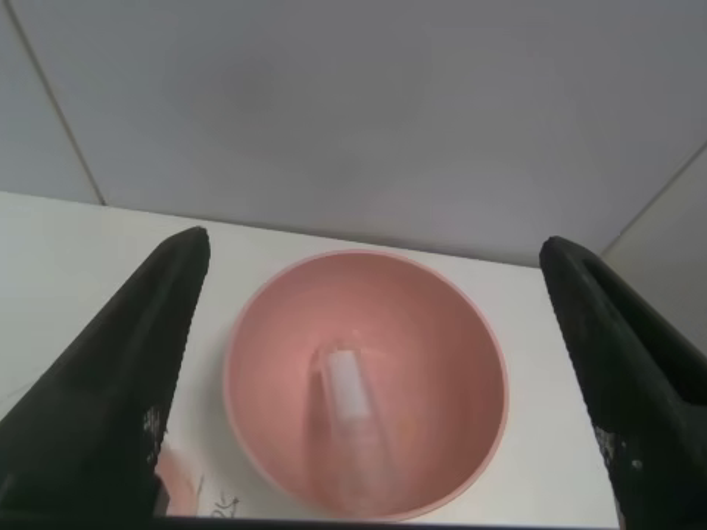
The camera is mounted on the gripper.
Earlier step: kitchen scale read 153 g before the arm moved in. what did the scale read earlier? The scale read 153 g.
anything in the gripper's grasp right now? no, nothing held
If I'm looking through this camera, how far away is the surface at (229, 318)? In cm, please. 33.7 cm
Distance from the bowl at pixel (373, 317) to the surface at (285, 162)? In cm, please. 12.1 cm
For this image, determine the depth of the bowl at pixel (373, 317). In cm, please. 31.5 cm
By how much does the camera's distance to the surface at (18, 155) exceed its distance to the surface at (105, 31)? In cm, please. 8.6 cm
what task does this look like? possibly picking or placing an item at a bowl
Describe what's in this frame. Two dark gripper fingers are open on either side of a pink bowl on a white surface, with a translucent tube-like object with a white section lying in the bowl.
